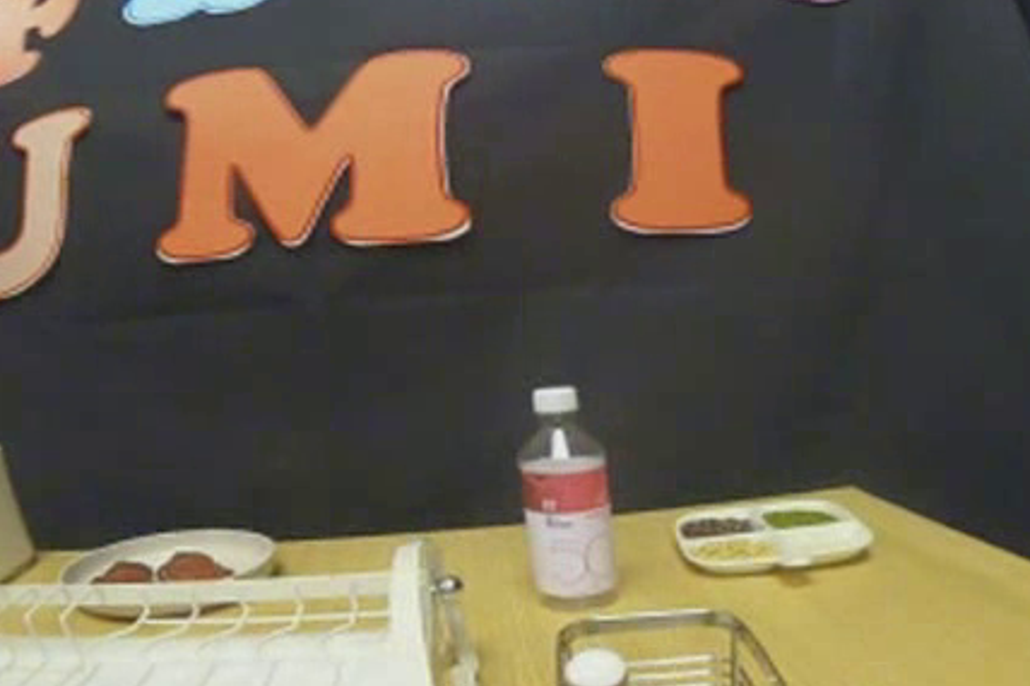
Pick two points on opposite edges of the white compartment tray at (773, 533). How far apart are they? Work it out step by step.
Actual size ≈ 16.7 cm
Edge pixels: (677, 544), (872, 530)
Size in pixels = √((872 − 677)² + (544 − 530)²) = 196 px
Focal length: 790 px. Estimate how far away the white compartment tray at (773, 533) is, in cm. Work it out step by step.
Depth = focal length × actual size ÷ size in pixels = 790 × 16.7 ÷ 196 = 67.3 cm
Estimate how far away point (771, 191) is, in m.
0.803
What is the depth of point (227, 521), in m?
0.776
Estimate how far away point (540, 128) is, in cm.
75.8
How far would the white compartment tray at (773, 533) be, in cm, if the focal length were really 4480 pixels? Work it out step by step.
Depth = focal length × actual size ÷ size in pixels = 4480 × 16.7 ÷ 196 = 381.7 cm
